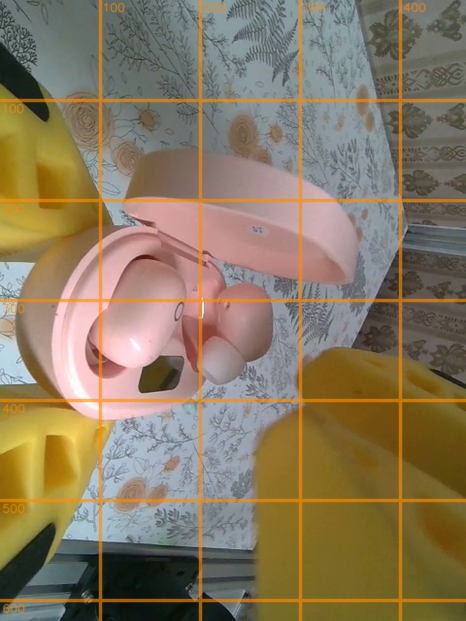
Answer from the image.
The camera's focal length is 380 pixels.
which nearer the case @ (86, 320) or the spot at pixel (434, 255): case @ (86, 320)
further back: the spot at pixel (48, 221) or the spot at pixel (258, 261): spot at pixel (258, 261)
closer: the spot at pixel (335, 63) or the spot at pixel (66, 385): spot at pixel (66, 385)
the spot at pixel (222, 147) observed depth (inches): 15.0
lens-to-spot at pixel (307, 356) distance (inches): 24.3
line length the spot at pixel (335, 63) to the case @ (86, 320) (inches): 21.8
